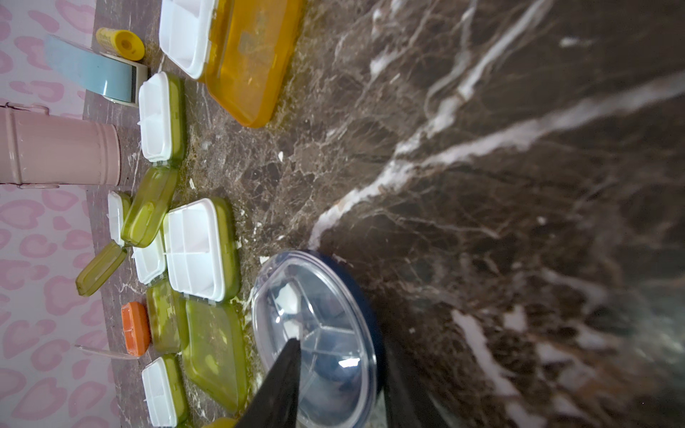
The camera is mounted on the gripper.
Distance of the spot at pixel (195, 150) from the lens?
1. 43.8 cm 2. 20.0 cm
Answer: 2.
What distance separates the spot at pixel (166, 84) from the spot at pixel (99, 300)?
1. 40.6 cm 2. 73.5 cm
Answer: 2.
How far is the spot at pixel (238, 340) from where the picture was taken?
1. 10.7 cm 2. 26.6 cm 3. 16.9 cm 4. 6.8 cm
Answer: 3.
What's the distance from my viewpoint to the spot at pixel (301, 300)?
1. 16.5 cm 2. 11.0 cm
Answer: 2.
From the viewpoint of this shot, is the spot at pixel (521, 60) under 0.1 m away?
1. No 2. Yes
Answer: 2.
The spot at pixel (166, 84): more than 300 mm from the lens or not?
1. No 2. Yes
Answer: 1.
